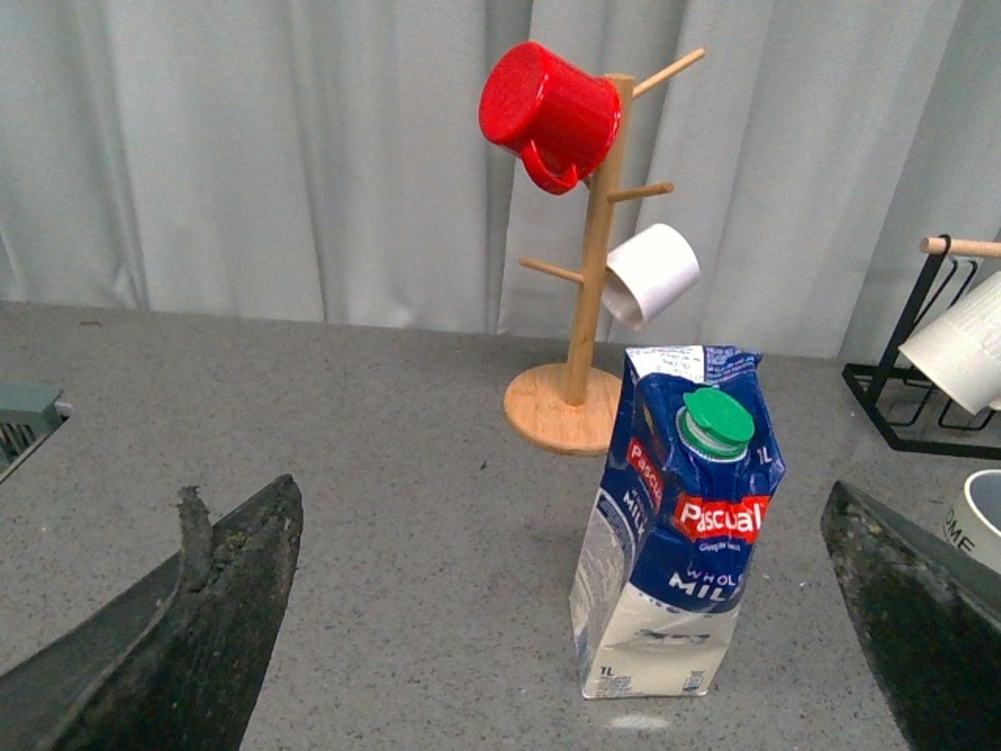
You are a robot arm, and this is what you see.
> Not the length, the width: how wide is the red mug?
9.2 centimeters
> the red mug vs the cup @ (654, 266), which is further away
The cup
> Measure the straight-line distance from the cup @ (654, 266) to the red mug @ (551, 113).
16.9 centimeters
